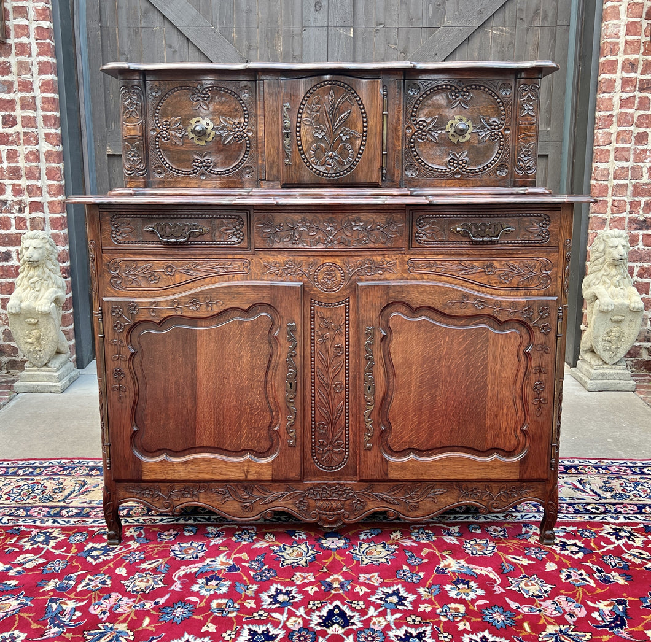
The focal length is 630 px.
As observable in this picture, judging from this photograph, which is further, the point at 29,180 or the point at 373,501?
the point at 29,180

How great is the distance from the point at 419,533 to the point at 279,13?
10.3 feet

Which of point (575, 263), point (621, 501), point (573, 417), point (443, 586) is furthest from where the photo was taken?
point (575, 263)

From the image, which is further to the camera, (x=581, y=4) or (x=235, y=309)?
(x=581, y=4)

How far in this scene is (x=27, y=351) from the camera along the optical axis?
3.71m

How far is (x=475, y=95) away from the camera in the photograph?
205 centimetres

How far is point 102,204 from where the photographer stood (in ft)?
6.67

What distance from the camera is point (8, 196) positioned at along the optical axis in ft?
12.4

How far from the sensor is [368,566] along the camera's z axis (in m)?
2.09

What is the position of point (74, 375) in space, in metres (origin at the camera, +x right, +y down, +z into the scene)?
(-1.58, 0.34, 3.93)

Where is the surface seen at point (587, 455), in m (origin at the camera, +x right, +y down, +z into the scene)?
(1.22, 0.63, 2.91)

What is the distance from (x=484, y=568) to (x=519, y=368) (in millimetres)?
677

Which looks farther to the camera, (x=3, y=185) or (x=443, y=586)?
(x=3, y=185)

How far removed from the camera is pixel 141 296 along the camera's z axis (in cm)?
209

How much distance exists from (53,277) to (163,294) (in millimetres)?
1961

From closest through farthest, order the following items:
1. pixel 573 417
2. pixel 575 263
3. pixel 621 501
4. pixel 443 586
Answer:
pixel 443 586
pixel 621 501
pixel 573 417
pixel 575 263

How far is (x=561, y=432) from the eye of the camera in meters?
3.19

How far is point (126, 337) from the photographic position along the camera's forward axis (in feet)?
6.92

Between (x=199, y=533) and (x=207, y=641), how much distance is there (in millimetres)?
592

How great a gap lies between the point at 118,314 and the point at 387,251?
0.92 metres

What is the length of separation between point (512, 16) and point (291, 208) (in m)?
2.71

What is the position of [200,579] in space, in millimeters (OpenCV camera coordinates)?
(-404, 836, 2023)

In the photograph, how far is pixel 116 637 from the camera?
1.77 m
